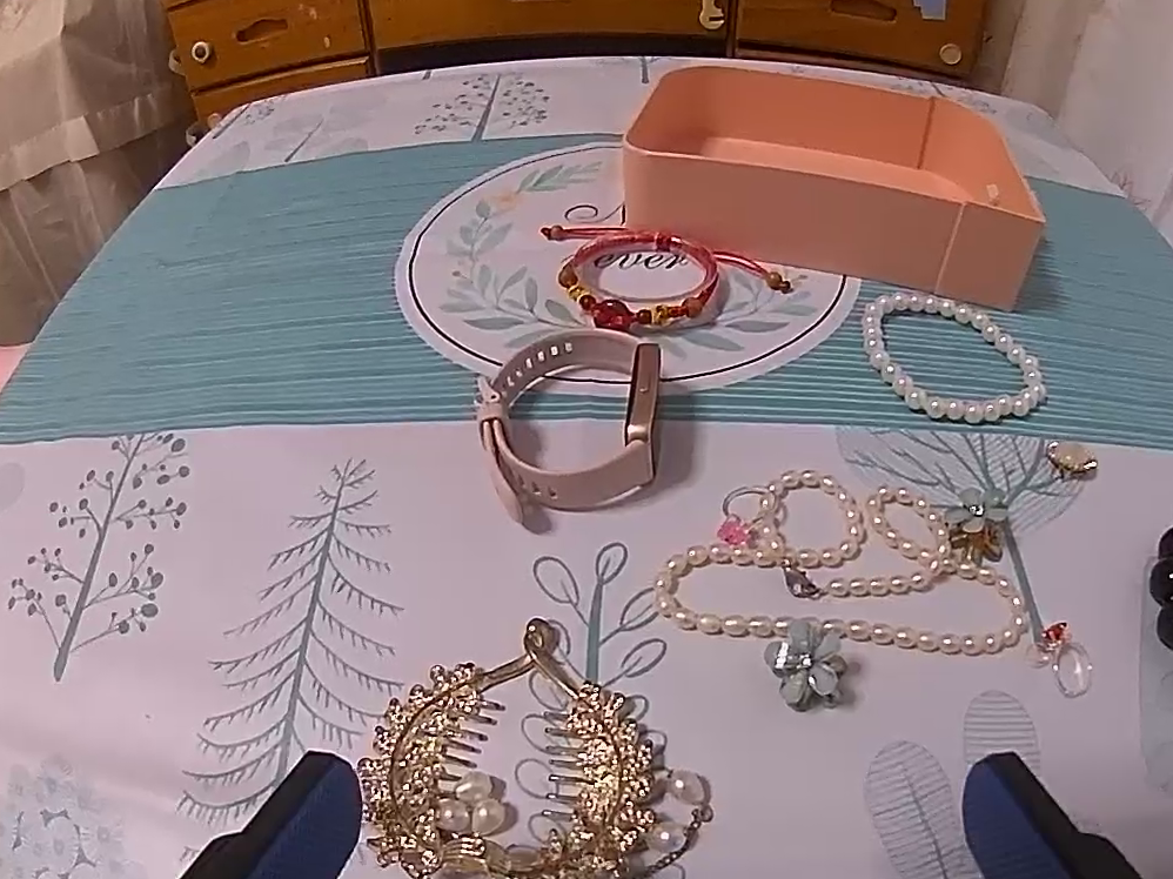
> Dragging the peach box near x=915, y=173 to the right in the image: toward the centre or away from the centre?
away from the centre
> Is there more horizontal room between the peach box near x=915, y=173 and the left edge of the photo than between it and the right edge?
yes
